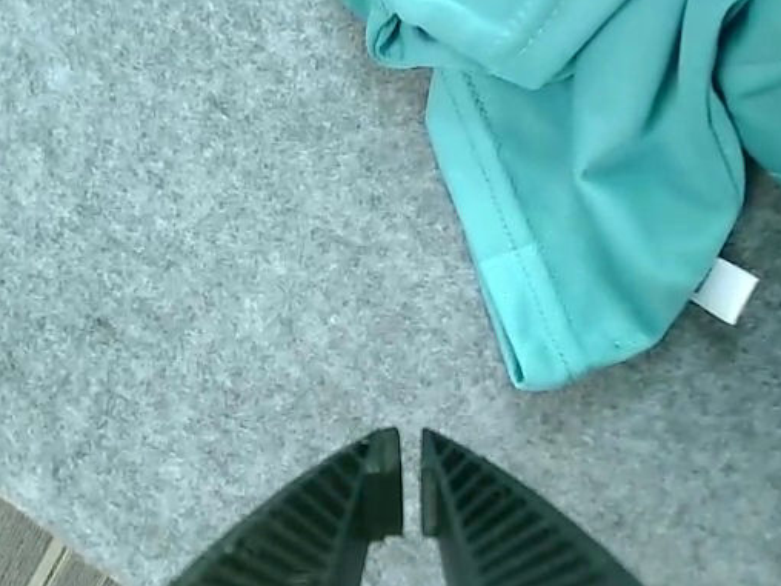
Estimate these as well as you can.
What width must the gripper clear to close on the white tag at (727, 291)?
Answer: 12 mm.
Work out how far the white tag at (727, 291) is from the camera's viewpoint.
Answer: 180 mm.
